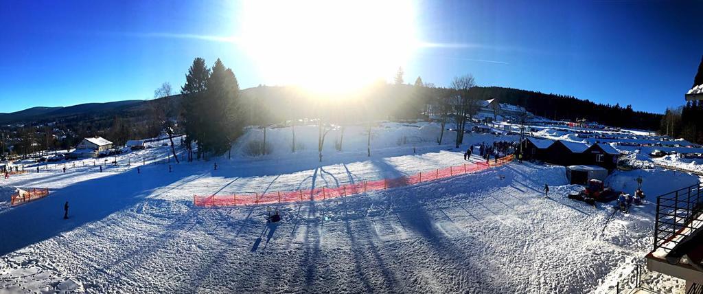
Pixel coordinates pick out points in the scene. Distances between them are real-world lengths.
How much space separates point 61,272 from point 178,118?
160 feet

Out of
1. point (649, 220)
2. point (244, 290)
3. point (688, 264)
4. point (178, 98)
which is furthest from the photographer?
point (178, 98)

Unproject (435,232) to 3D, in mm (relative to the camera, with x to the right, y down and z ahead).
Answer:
(4567, 4641, 17391)

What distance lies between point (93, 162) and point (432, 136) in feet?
195

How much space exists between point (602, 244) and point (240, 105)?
165 ft

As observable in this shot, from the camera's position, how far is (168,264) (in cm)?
1418

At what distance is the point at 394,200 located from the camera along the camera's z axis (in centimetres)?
2242

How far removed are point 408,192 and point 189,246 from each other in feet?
48.3

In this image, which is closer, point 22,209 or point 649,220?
point 649,220

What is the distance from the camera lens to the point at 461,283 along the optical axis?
12.7 meters

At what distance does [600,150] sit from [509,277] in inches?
1146

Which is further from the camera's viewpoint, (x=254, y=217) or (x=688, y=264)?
(x=254, y=217)

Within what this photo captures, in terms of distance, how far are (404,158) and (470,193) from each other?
1703cm

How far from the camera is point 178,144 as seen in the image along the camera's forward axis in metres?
67.2

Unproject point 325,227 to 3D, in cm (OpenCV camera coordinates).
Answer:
(-147, 458, 1834)

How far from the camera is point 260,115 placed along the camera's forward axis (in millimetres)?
60656

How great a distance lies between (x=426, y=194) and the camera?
77.5 feet

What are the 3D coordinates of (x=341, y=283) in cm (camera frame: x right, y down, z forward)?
(-40, 544, 1277)

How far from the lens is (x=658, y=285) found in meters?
11.1

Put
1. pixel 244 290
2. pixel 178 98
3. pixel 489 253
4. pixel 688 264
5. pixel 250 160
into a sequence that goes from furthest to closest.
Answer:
1. pixel 178 98
2. pixel 250 160
3. pixel 489 253
4. pixel 244 290
5. pixel 688 264

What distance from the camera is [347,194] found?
2386 centimetres

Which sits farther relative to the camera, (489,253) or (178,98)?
(178,98)

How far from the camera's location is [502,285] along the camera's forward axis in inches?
492
